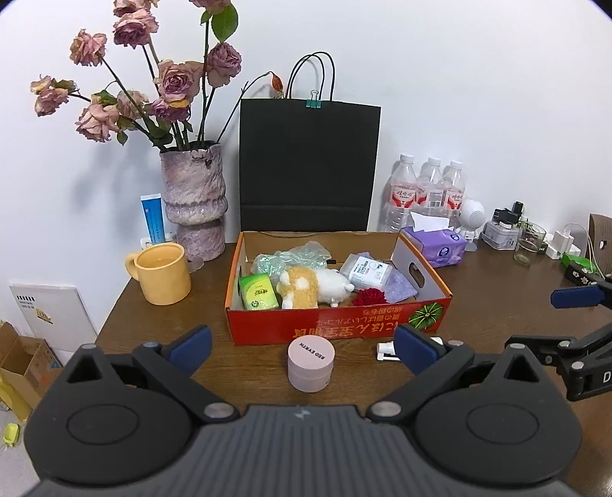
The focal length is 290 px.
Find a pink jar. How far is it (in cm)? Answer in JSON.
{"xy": [311, 361], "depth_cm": 31.3}
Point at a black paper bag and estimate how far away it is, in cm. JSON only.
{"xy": [308, 164], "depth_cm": 50.3}
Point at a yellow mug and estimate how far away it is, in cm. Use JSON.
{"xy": [163, 273], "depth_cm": 43.1}
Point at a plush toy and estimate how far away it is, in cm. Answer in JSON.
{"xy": [314, 287], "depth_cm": 43.0}
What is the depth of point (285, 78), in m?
0.517
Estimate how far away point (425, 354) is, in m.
0.103
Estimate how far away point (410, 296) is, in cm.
47.2
